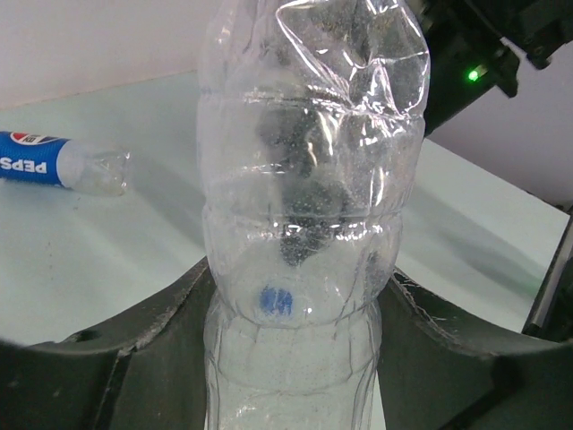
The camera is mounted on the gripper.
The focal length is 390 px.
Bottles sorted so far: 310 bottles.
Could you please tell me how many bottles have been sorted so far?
310 bottles
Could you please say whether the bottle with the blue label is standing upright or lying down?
It is lying on its side.
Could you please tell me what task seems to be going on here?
The gripper seems to be picking up or moving a clear plastic bottle.
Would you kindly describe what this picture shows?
A black gripper holds a clear, unlabelled plastic bottle above a pale surface, with a Pepsi bottle to the left and dark equipment with a green light in the background.
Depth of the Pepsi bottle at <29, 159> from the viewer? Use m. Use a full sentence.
From where the picture was taken, the Pepsi bottle at <29, 159> is about 0.426 m away.
